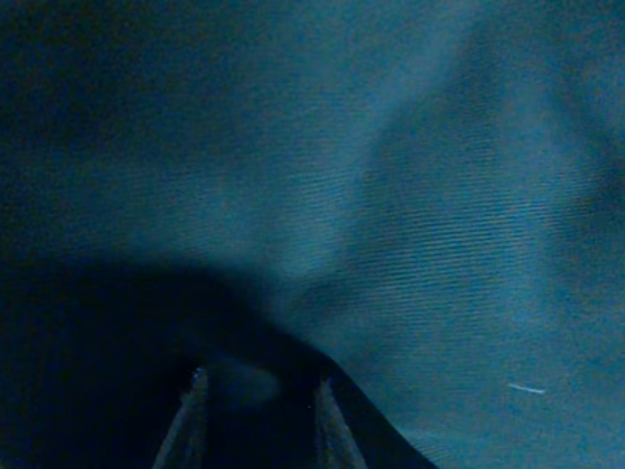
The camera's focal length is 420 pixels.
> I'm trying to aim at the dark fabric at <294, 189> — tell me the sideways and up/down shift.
Roughly 1.0 cm right and 4.1 cm up.
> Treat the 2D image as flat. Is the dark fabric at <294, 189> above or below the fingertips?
The dark fabric at <294, 189> appears above the fingertips in the 2D image.
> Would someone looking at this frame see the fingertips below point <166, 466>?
No.
